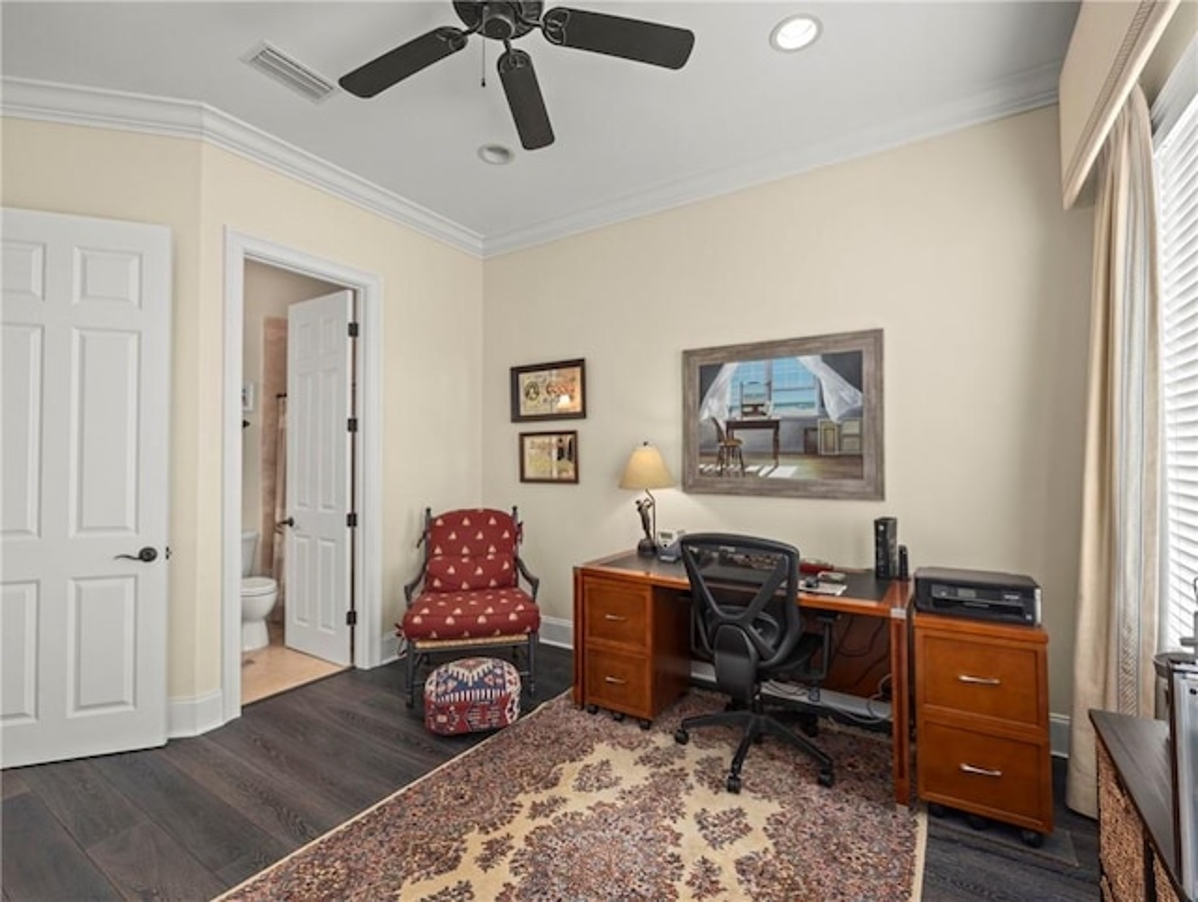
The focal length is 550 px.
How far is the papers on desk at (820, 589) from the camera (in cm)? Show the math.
Opposite edges: (799, 584), (846, 590)
Actual size ≈ 20.0 cm
Size in the image = √((846 - 799)² + (590 - 584)²) = 47 px
Depth = focal length · actual size / size in the image = 550 · 20.0 / 47 = 234.0 cm
